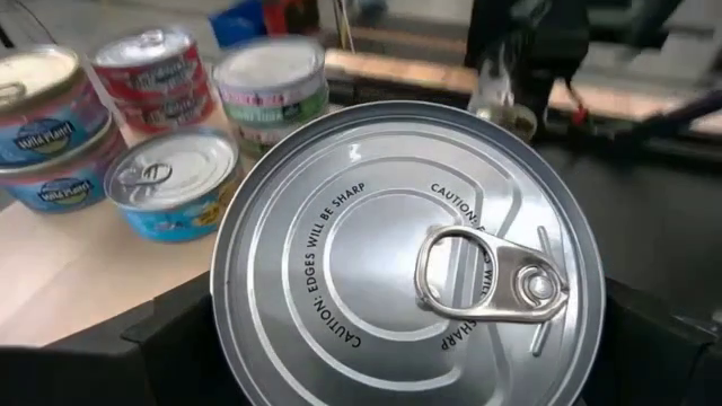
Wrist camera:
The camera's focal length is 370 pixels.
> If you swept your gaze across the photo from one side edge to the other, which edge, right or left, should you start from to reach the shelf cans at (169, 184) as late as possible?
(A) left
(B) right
B
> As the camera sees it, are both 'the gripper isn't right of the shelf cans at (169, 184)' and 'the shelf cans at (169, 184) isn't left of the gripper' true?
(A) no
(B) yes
A
